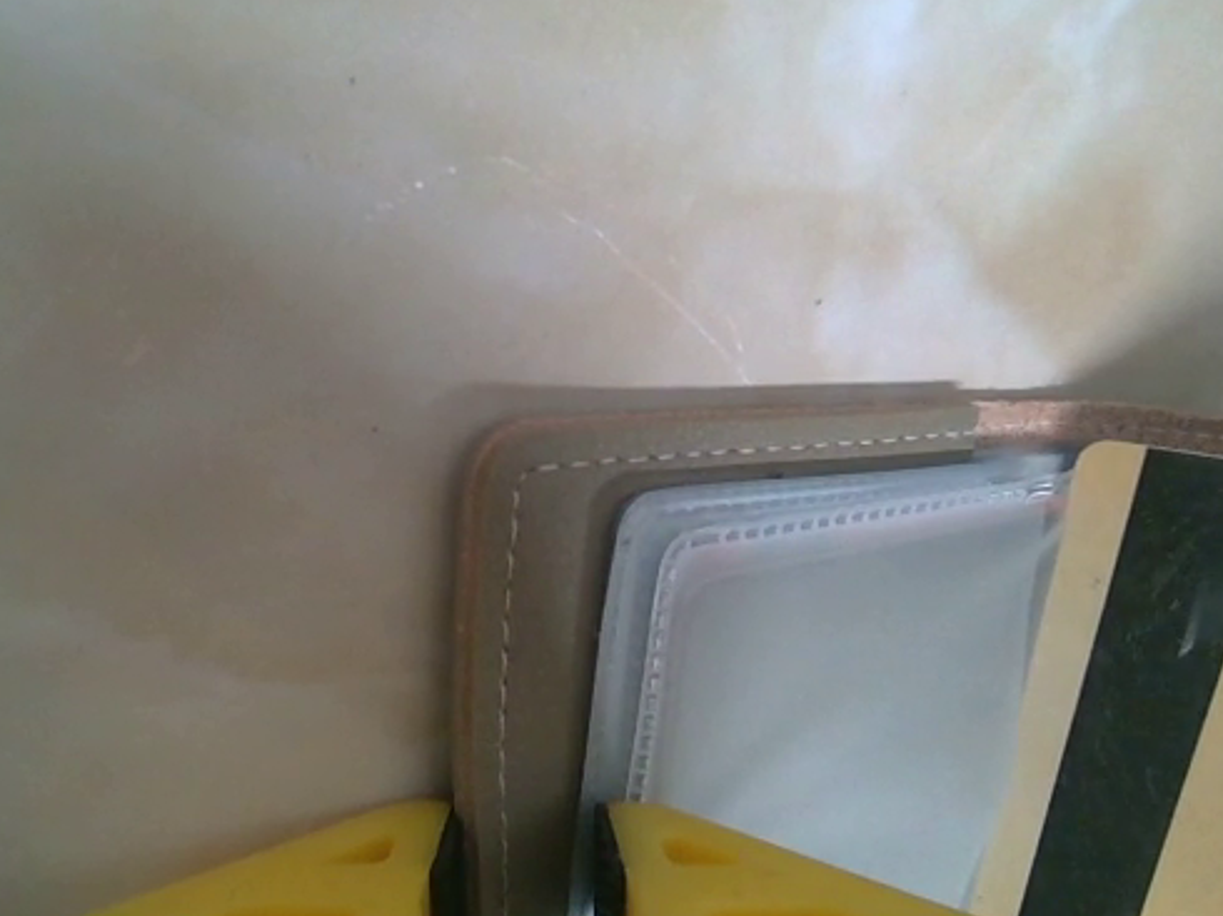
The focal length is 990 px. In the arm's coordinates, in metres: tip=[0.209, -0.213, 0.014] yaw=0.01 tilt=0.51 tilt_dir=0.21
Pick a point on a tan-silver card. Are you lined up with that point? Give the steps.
Tan-silver card: at (1164, 852)
Going straight down, the gripper lands at: (531, 846)
Error right in the picture: about 0.069 m
Error up in the picture: about -0.012 m
Picture right, in the arm's axes = (cos(yaw), sin(yaw)) = (cos(0.01), sin(0.01)) = (1.000, 0.010)
Picture up, in the arm's axes = (-sin(yaw), cos(yaw)) = (-0.010, 1.000)
Move = error right * picture right + error up * picture up = 0.069 * (1.000, 0.010) + (-0.012) * (-0.010, 1.000) = (0.069, -0.011) m
Target = tip + move = (0.209, -0.213) + (0.069, -0.011) = (0.278, -0.224) m
Distance to move = sqrt(0.069^2 + (-0.011)^2) = 0.070 m
Lined up (within 0.02 m)? 0.070 >= 0.02, so no
